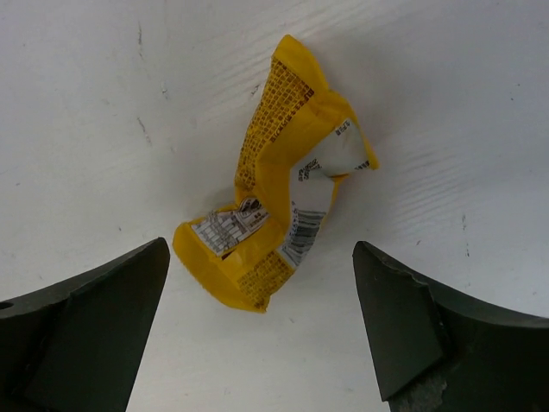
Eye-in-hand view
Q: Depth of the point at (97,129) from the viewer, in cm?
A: about 18.3 cm
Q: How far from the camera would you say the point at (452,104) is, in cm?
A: about 14.8 cm
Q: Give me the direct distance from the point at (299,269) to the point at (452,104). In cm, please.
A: about 11.3 cm
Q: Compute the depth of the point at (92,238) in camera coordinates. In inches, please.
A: about 8.3 in
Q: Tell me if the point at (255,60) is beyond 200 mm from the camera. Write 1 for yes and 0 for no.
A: 0
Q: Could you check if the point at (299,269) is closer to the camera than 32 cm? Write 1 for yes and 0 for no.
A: 1
